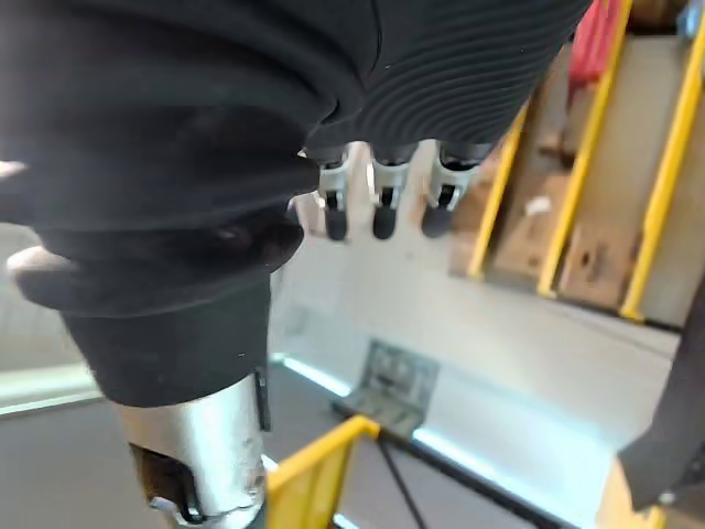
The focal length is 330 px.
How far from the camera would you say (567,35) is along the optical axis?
0.072 m

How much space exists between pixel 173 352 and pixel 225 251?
0.084 feet

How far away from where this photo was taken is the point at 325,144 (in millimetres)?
112

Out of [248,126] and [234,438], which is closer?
[248,126]

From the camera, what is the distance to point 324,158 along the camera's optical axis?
5.39 inches

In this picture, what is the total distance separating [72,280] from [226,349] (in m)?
0.031

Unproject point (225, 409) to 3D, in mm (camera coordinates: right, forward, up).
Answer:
(-29, 81, -32)

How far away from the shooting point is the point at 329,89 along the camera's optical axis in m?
0.062

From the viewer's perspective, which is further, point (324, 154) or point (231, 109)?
point (324, 154)

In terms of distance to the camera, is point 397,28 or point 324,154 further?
point 324,154

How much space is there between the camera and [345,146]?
0.120 meters

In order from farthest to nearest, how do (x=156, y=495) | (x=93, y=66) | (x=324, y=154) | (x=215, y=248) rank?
(x=324, y=154), (x=156, y=495), (x=215, y=248), (x=93, y=66)

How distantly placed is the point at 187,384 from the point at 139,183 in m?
0.046

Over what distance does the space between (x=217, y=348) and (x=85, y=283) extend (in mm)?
28

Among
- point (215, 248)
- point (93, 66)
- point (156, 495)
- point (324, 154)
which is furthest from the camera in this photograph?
point (324, 154)

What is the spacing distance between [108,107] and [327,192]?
0.122 meters

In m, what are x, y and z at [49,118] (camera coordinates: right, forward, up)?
(-0.038, 0.042, 0.020)

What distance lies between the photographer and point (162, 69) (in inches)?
1.64

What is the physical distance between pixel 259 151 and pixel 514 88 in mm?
68

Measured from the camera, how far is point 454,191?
0.156 metres

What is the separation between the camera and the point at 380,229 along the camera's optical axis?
8.33 inches

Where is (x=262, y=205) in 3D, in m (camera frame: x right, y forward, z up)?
(-0.015, 0.061, 0.013)

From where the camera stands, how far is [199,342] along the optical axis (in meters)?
0.070
